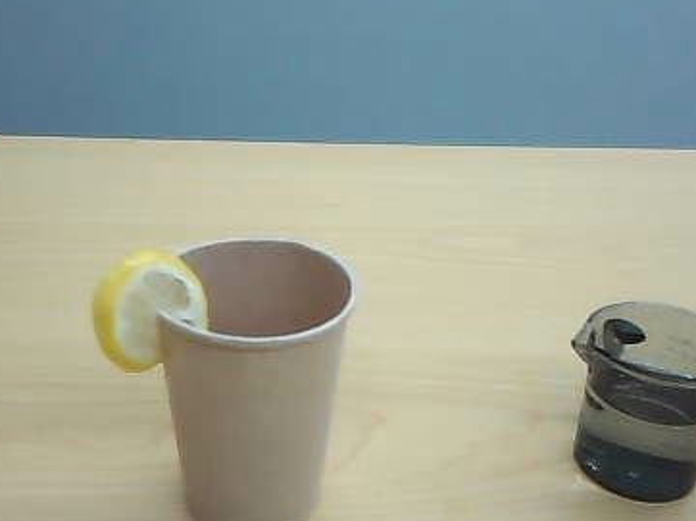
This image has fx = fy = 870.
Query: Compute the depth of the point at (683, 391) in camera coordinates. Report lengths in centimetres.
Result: 33.3 cm
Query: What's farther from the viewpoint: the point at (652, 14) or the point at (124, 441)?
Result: The point at (652, 14)
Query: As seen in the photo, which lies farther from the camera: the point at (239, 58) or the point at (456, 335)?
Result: The point at (239, 58)
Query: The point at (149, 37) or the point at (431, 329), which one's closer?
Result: The point at (431, 329)
